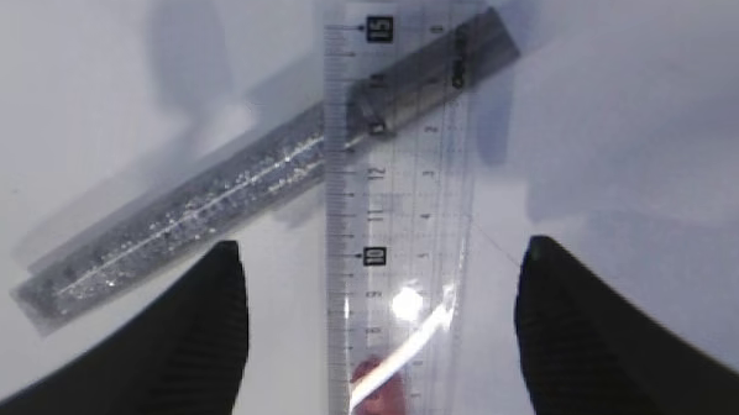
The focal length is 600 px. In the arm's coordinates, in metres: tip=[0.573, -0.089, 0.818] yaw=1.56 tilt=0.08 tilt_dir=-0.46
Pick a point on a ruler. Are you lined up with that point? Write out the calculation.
Ruler: pixel (396, 264)
Spot straight below the gripper: (381, 191)
Error right in the image ~ 0.004 m
Error up in the image ~ -0.020 m
Image right, in the arm's axes = (cos(yaw), sin(yaw)) = (cos(1.56), sin(1.56)) = (0.011, 1.000)
Image up, in the arm's axes = (-sin(yaw), cos(yaw)) = (-1.000, 0.011)
Move = error right * image right + error up * image up = 0.004 * (0.011, 1.000) + (-0.020) * (-1.000, 0.011) = (0.020, 0.004) m
New position = tip + move = (0.573, -0.089) + (0.020, 0.004) = (0.593, -0.085) m
Length of the move = sqrt(0.020**2 + 0.004**2) = 0.02040 m
Lined up (within 0.02 m)? 0.02040 >= 0.02, so no
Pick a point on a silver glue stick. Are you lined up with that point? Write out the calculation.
Silver glue stick: pixel (211, 208)
Spot straight below the gripper: (381, 191)
Error right in the image ~ -0.038 m
Error up in the image ~ -0.001 m
Image right, in the arm's axes = (cos(yaw), sin(yaw)) = (cos(1.56), sin(1.56)) = (0.011, 1.000)
Image up, in the arm's axes = (-sin(yaw), cos(yaw)) = (-1.000, 0.011)
Move = error right * image right + error up * image up = -0.038 * (0.011, 1.000) + (-0.001) * (-1.000, 0.011) = (0.001, -0.038) m
New position = tip + move = (0.573, -0.089) + (0.001, -0.038) = (0.574, -0.127) m
Length of the move = sqrt(0.001**2 + (-0.038)**2) = 0.038 m
Lined up (within 0.02 m)? 0.038 >= 0.02, so no
